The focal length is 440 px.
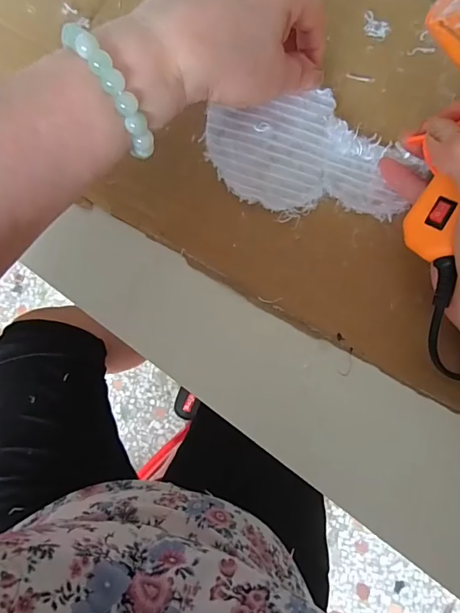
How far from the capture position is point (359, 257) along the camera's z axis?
26.6 centimetres

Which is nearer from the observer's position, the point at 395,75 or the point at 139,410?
the point at 395,75

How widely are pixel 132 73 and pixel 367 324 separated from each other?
0.597 ft

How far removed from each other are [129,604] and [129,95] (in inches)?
9.65

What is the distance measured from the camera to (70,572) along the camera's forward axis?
0.215 m

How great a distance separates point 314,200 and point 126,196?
0.399ft

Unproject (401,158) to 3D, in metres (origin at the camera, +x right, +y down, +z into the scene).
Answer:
(0.109, -0.093, 0.272)

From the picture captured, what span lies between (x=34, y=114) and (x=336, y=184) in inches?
6.76

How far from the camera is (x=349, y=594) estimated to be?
0.922 metres

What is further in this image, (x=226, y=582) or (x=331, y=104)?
(x=331, y=104)

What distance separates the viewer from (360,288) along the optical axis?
0.264 metres

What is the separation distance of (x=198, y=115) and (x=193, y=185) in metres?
0.049

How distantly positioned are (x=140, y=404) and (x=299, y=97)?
894mm

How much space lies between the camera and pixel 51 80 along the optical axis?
0.194 m

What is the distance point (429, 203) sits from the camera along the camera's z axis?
0.225m

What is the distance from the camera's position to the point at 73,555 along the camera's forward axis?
222 millimetres

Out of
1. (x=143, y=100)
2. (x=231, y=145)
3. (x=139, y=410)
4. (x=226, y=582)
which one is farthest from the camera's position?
(x=139, y=410)

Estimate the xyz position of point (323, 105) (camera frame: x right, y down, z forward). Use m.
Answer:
(0.062, -0.131, 0.285)

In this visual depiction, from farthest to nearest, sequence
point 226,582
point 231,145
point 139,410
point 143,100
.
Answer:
point 139,410, point 231,145, point 226,582, point 143,100

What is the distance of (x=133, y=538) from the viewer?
0.864ft

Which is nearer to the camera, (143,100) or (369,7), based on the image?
(143,100)

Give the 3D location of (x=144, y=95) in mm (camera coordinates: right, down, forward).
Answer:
(-38, -96, 204)

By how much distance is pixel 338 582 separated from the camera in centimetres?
92.6
